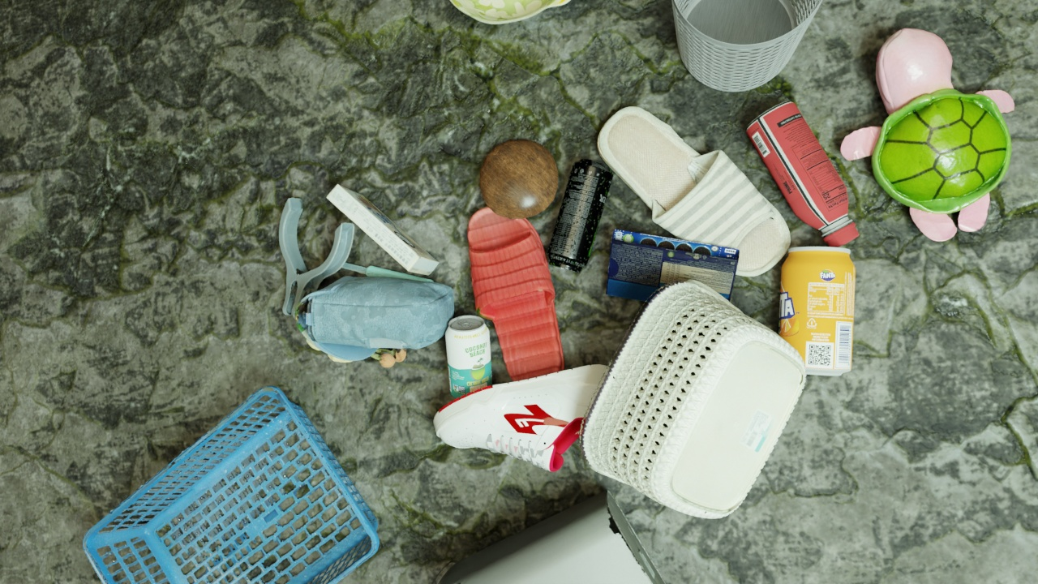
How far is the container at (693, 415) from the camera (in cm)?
81.4
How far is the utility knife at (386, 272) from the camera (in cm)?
100.5
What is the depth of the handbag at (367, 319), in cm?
95.7
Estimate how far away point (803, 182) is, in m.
0.84
